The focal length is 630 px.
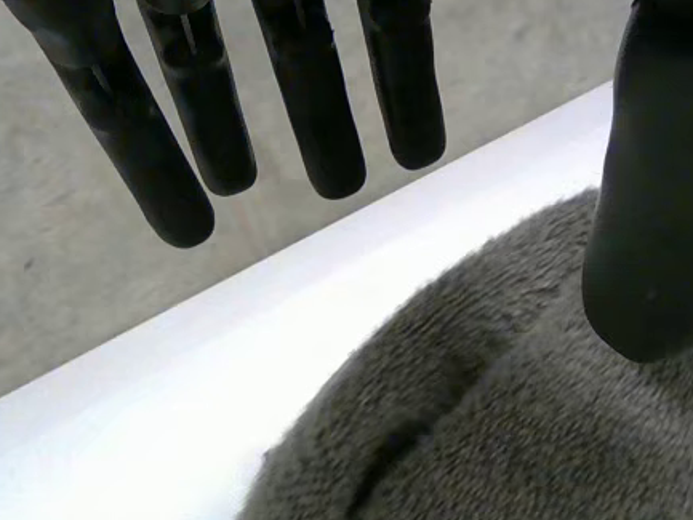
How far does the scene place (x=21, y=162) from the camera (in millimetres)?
592

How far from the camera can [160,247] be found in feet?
2.132

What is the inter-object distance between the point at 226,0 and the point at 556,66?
43.1cm

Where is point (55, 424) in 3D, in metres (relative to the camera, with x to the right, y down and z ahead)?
(-0.218, 0.124, 0.478)

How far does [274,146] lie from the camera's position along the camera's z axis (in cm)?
68.2

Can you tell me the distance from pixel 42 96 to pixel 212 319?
256 mm

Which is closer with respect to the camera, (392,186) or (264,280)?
(264,280)

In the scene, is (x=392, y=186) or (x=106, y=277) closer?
(x=106, y=277)

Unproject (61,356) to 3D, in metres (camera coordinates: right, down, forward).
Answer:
(-0.277, 0.094, 0.625)

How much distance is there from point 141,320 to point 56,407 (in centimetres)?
14.9

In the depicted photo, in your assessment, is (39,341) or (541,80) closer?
(39,341)

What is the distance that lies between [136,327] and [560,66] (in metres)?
0.615

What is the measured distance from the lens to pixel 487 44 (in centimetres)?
77.0

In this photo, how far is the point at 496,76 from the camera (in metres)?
0.783

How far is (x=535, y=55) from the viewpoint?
80.2 centimetres

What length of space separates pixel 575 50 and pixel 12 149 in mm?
674

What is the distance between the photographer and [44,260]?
609 mm

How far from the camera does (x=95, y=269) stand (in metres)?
0.629

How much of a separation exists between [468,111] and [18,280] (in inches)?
20.74

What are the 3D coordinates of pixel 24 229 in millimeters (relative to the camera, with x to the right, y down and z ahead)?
(-297, -28, 600)

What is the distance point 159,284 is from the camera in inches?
25.76
